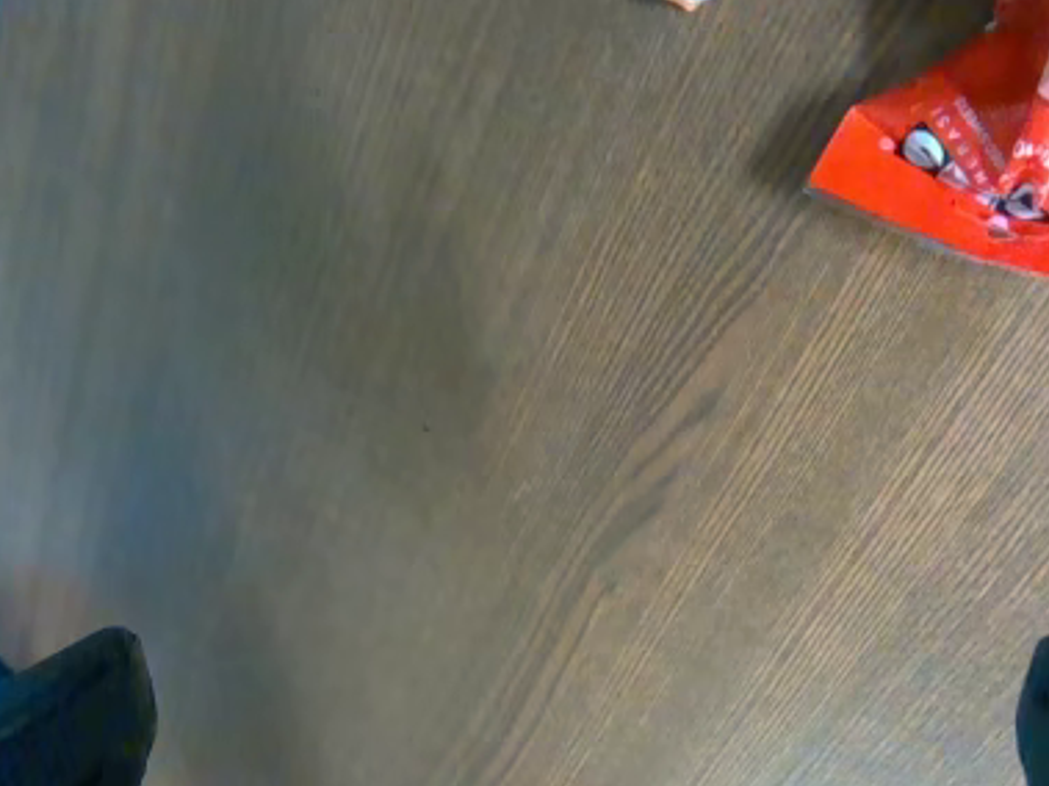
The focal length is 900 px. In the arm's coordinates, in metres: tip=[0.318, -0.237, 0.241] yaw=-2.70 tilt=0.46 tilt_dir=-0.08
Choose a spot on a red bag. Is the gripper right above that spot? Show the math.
Red bag: at (1028, 159)
Where the gripper would land: (864, 319)
Offset right in the picture ≈ 0.045 m
Offset up in the picture ≈ 0.056 m
Picture right, in the arm's axes = (cos(yaw), sin(yaw)) = (cos(-2.70), sin(-2.70)) = (-0.904, -0.427)
Picture up, in the arm's axes = (-sin(yaw), cos(yaw)) = (0.427, -0.904)
Move = offset right × picture right + offset up × picture up = 0.045 × (-0.904, -0.427) + 0.056 × (0.427, -0.904) = (-0.017, -0.070) m
Goal = tip + move = (0.318, -0.237) + (-0.017, -0.070) = (0.301, -0.307) m
Length of the move = √((-0.017)² + (-0.070)²) = 0.072 m
Lined up (within 0.02 m)? 0.072 ≥ 0.02, so no
